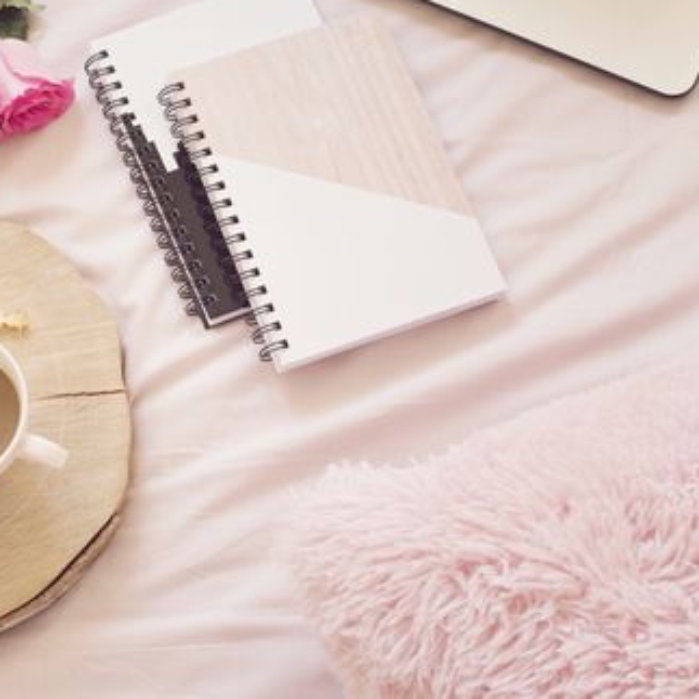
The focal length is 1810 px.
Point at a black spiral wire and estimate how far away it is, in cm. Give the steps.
Location: (226, 217)
Edge pixels: (169, 85), (278, 351)
Size in the image = sqrt((278 - 169)^2 + (351 - 85)^2) = 287 px
Real size: about 18.6 cm
Depth = focal length * real size / size in the image = 1810 * 18.6 / 287 = 117.3 cm
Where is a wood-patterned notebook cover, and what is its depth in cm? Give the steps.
Location: (336, 189)
Edge pixels: (258, 46), (405, 327)
Size in the image = sqrt((405 - 258)^2 + (327 - 46)^2) = 317 px
Real size: about 20.7 cm
Depth = focal length * real size / size in the image = 1810 * 20.7 / 317 = 118.2 cm
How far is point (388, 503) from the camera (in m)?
1.058
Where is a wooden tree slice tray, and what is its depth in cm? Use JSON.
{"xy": [7, 513], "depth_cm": 110.6}
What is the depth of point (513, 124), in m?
1.211
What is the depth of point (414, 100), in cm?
120.2
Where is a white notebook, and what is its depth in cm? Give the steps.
Location: (150, 133)
Edge pixels: (189, 310), (202, 3)
Size in the image = sqrt((202 - 189)^2 + (310 - 3)^2) = 307 px
Real size: about 20.6 cm
Depth = focal length * real size / size in the image = 1810 * 20.6 / 307 = 121.5 cm
